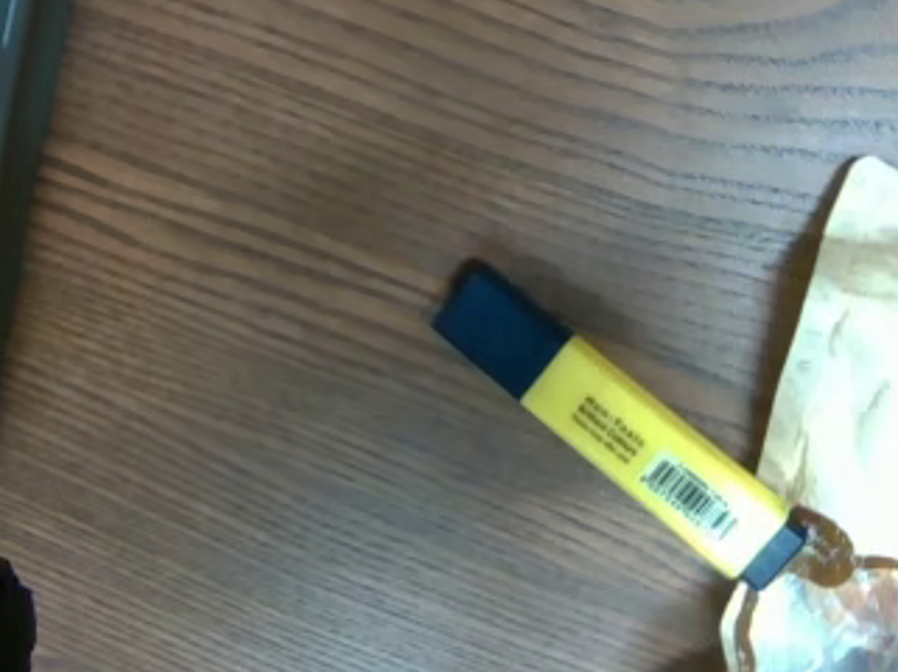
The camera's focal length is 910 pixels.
> How wide does the hand have to open to take the yellow highlighter?
[A] 5.1 cm [B] 1.1 cm [C] 2.4 cm [D] 10.9 cm
[C]
> Longest side of the yellow highlighter — how long?
[A] 35.4 cm [B] 6.7 cm [C] 20.3 cm [D] 11.7 cm
[D]
> Distance of the yellow highlighter from the lens?
[A] 24.8 cm [B] 11.6 cm
[A]
